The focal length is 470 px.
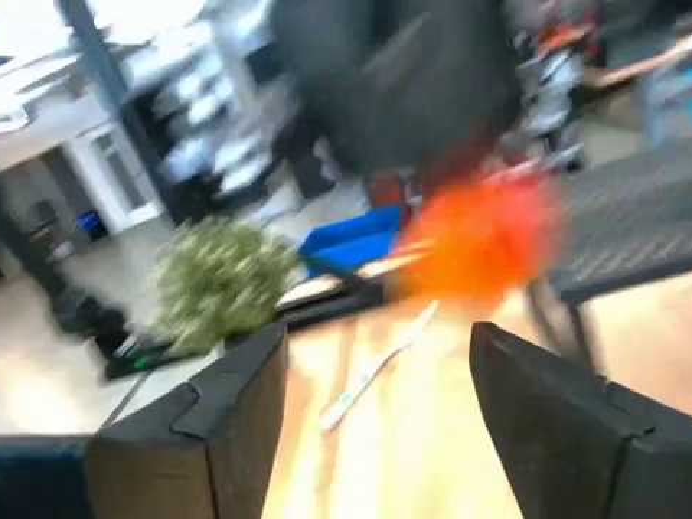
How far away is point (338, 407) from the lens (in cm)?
49.4

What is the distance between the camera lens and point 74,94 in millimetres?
4612

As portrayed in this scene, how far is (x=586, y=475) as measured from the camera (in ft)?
0.21

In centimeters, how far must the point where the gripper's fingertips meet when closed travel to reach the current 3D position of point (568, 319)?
24.9

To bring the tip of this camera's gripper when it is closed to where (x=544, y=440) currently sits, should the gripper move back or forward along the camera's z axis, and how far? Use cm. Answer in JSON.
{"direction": "back", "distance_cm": 3.4}

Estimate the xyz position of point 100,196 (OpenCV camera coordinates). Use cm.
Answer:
(-267.7, -68.3, 495.7)

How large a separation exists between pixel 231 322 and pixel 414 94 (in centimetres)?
43.3

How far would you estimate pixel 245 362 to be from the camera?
81mm

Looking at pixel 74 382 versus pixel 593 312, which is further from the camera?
pixel 74 382

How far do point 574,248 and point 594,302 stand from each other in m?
0.20

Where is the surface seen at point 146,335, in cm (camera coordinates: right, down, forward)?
(-35.5, 13.4, 81.3)

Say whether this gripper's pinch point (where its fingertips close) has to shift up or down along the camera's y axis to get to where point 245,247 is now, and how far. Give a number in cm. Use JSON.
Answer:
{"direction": "up", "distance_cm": 3.3}

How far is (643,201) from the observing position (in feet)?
1.24

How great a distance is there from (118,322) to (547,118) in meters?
2.00

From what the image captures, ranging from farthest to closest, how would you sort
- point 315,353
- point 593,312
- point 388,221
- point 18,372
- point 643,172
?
1. point 18,372
2. point 388,221
3. point 315,353
4. point 593,312
5. point 643,172

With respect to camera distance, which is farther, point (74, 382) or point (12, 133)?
point (12, 133)

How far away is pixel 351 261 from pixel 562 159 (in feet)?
3.60

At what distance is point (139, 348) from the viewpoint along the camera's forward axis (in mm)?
787

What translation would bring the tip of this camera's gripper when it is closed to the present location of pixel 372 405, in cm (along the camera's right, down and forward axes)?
(2.0, 13.4, 37.7)

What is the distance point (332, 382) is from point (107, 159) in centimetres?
516.0

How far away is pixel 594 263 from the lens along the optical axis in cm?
32.2

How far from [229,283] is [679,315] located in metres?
0.46

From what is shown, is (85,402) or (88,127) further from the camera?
(88,127)

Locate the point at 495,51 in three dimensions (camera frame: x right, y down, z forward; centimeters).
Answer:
(4.2, -5.8, 13.1)

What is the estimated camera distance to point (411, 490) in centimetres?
37.4

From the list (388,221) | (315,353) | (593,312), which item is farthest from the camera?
(388,221)

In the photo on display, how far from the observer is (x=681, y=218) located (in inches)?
13.16
